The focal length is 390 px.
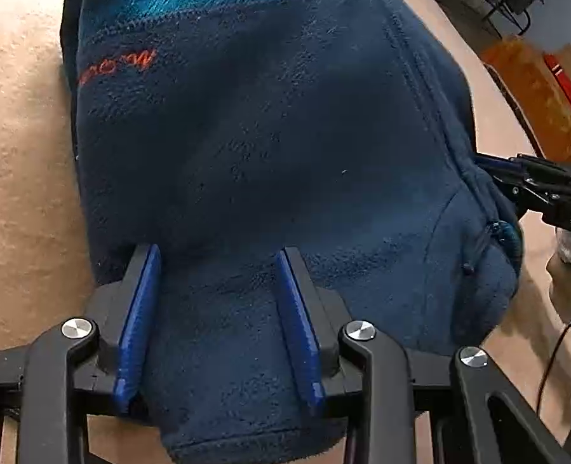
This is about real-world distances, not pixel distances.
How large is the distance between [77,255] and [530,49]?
7.232ft

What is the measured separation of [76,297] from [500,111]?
68.0 cm

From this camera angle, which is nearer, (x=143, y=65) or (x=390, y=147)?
(x=143, y=65)

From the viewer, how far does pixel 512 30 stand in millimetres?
2743

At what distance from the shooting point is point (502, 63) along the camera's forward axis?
1.631 m

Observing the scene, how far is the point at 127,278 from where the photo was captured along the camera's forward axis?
0.098m

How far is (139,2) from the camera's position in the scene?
0.113 m

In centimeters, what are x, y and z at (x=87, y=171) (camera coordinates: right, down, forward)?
(-6.2, -1.8, 11.2)

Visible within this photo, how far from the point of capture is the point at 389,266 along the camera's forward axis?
0.487 ft

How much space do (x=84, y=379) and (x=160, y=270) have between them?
5.4 cm

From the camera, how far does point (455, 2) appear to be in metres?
2.354

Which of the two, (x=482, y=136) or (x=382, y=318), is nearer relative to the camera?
(x=382, y=318)

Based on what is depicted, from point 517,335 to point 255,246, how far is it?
0.350 metres

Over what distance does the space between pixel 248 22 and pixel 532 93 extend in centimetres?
194.2

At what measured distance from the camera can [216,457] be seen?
9.7cm

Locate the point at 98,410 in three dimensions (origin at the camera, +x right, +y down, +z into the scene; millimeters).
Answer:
(-35, 38, 68)

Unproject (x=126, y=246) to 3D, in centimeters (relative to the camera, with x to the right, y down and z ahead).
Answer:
(-4.9, 0.6, 11.7)

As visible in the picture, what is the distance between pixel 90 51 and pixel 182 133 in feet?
0.140

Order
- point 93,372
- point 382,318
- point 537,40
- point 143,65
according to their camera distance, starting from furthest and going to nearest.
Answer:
point 537,40 > point 382,318 > point 143,65 > point 93,372

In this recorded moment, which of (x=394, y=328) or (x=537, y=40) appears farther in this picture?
(x=537, y=40)

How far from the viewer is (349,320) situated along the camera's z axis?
3.61 inches

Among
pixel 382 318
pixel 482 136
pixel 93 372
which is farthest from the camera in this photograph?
pixel 482 136

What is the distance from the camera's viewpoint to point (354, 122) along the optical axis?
154mm
